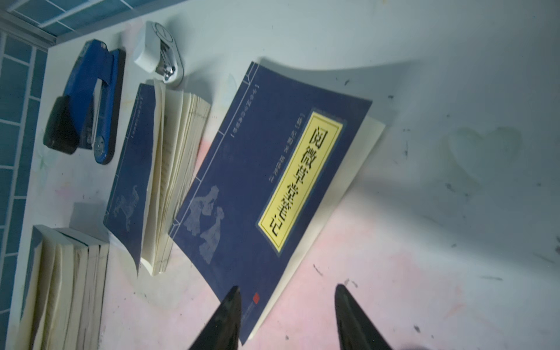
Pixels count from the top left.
After applying np.flipud to the image, which would appear lower, the small white stapler located at <156, 56> or the yellow title label located at <321, 131>? The small white stapler.
Would a gripper moving from the small white stapler located at <156, 56> to the yellow title label located at <321, 131> need to go leftward in the frame? No.
If a flash went off at the camera, which object would its light reach last, the yellow title label located at <321, 131> or the small white stapler located at <156, 56>? The small white stapler.
Adding atmospheric haze in post, where far objects fade toward gray, which of the yellow title label located at <321, 131> or the small white stapler located at <156, 56> would fade more toward gray? The small white stapler.
If you index the photo as a matrix with rows counted from the top, does the yellow title label located at <321, 131> sit in a later row than the small white stapler located at <156, 56>? Yes.
If a grasp were aimed at the exact centre of this view, on which side of the gripper would the small white stapler located at <156, 56> be, right or left? Left.
